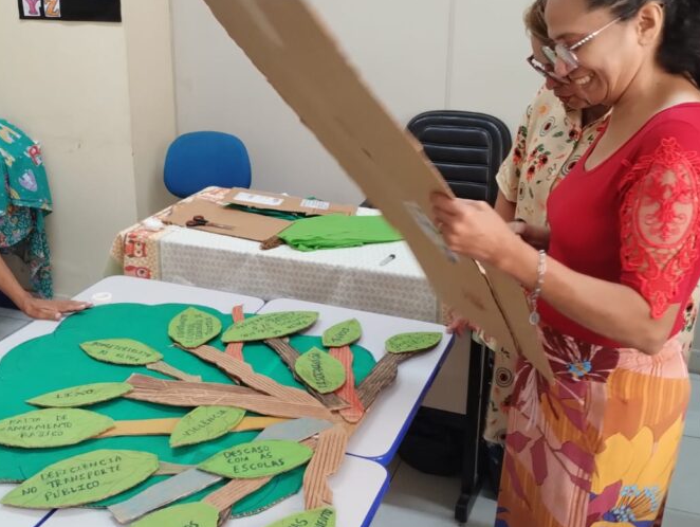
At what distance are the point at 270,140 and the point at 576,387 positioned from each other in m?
2.65

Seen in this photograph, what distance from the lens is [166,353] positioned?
160cm

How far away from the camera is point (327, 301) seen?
2.23 meters

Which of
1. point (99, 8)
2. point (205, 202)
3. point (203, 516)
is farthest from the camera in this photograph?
point (99, 8)

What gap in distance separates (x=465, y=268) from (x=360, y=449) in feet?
1.37

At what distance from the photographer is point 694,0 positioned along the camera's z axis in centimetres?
111

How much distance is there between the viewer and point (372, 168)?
0.98m

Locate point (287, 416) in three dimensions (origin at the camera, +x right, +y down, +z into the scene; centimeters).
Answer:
(-11, 27, 138)

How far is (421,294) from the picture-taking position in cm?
216

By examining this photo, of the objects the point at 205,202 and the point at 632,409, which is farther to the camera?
the point at 205,202

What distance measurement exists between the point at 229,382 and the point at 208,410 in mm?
135

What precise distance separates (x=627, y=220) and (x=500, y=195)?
0.85 meters

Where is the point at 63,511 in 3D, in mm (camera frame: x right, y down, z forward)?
(-422, 366, 1132)

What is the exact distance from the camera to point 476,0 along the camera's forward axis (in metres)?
3.19

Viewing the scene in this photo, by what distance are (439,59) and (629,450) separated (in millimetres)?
2350

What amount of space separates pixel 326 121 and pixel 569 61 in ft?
1.26

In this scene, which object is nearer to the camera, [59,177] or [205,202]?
[205,202]

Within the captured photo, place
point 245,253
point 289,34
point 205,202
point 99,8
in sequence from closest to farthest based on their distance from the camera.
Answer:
point 289,34 → point 245,253 → point 205,202 → point 99,8

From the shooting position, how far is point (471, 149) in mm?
3180

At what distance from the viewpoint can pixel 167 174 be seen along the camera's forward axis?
3.46 meters

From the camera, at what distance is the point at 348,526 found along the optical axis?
1.14 m

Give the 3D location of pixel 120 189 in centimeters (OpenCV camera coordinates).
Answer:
(-108, -35, 360)

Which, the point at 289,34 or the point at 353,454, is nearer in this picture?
the point at 289,34
